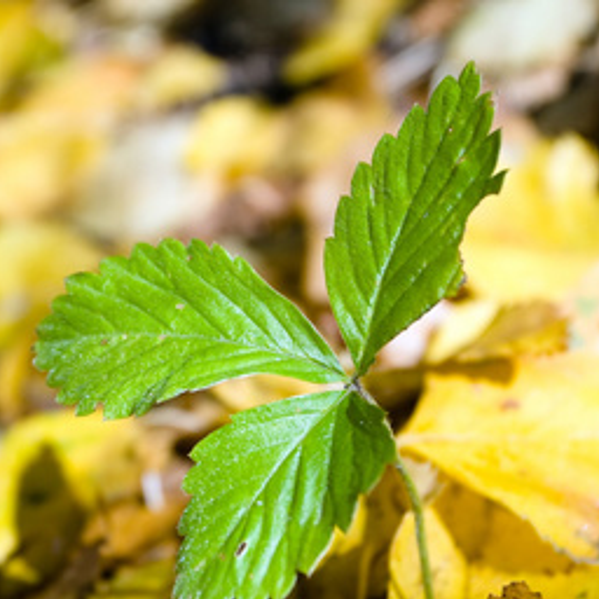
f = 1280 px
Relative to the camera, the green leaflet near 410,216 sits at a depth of 153 mm.
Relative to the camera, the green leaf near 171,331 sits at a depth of 161 mm.
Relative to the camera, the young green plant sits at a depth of 158 mm.
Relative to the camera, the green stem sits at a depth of 158 mm.
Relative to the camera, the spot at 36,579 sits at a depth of 216 mm.
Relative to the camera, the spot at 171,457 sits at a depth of 232 mm.
